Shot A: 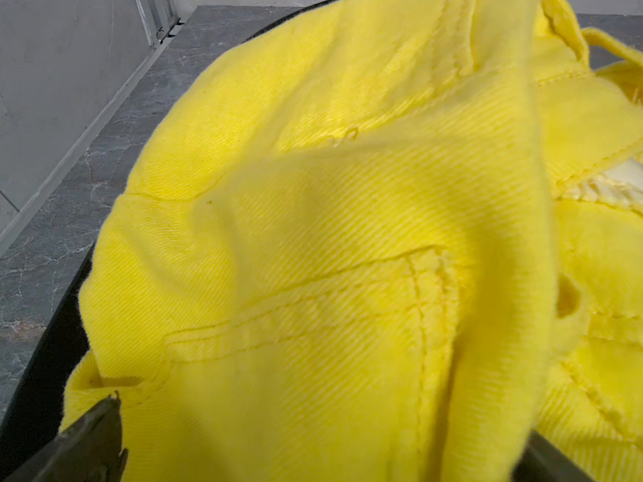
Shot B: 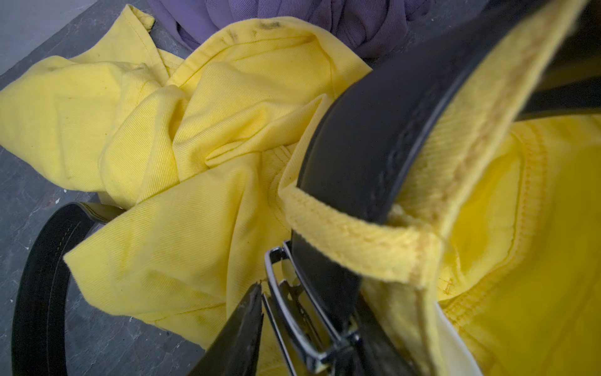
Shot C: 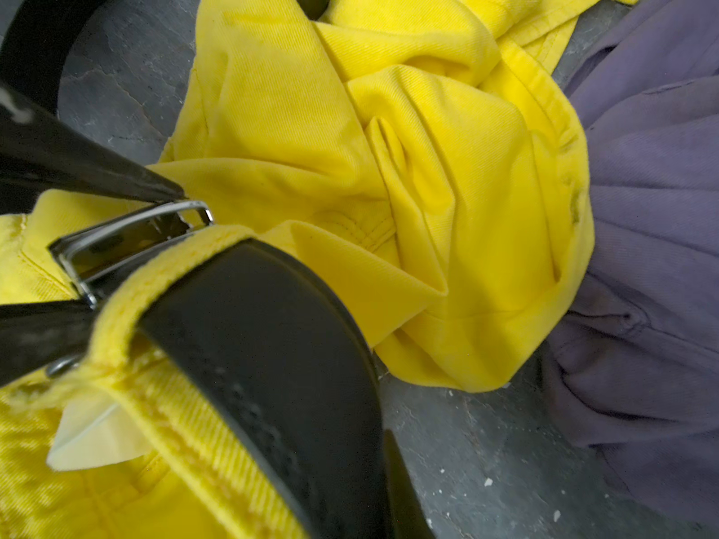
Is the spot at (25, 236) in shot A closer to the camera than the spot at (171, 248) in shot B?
No

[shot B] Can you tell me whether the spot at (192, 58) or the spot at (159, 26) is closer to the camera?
The spot at (192, 58)

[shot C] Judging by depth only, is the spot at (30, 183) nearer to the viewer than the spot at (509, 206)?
Yes

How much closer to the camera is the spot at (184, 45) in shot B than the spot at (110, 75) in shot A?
9.0 cm

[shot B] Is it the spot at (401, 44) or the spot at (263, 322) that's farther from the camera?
The spot at (401, 44)

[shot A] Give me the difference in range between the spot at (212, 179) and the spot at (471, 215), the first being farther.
6.9 cm

